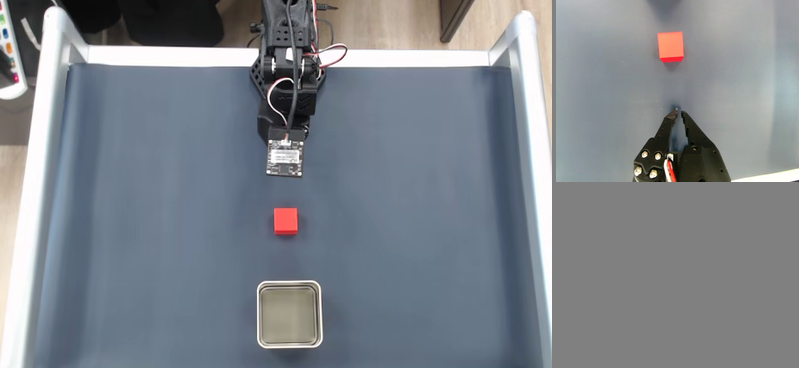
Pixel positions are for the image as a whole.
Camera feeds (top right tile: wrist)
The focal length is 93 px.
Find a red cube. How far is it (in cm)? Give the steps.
Position in the image: (670, 45)
Edges: (658, 48), (683, 46)
Apparent size = sqrt((683 - 658)**2 + (48 - 46)**2) = 25 px
Physical size ~ 3.1 cm
Depth = focal length * physical size / apparent size = 93 * 3.1 / 25 = 11.5 cm
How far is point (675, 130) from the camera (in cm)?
16.0
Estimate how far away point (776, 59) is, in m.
0.156
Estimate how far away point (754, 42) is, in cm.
15.5
